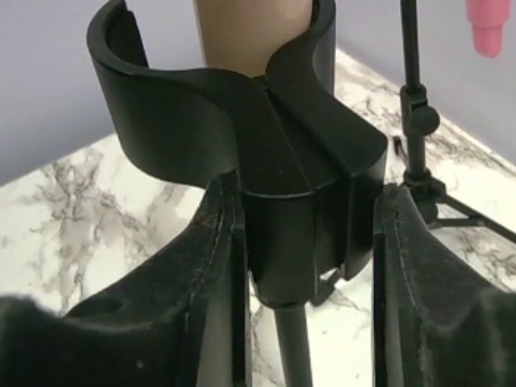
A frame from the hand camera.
If a hook dragged the pink microphone located at (493,12) horizontally until it reached the nearer side edge of the picture, would it move left or right? Return JSON. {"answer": "right"}
Would nudging the camera leftward bring the pink microphone located at (493,12) closer to the middle of the view? Return JSON. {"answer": "no"}
